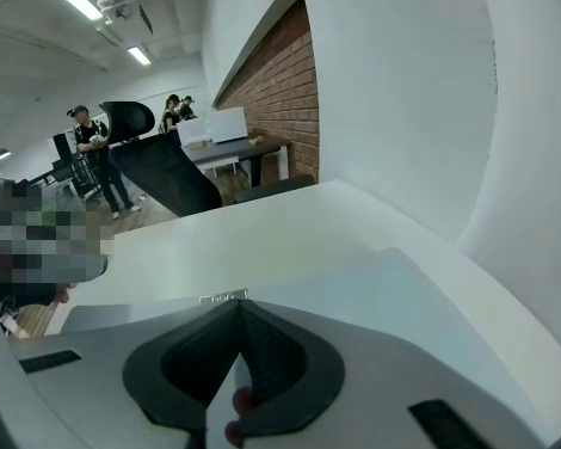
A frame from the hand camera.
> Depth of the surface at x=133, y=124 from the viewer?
About 534 mm.
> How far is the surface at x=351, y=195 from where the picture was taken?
About 373 mm.
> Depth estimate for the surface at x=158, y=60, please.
About 2797 mm.
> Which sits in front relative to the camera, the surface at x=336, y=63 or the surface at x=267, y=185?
The surface at x=336, y=63.
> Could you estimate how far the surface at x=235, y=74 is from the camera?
About 1539 mm.
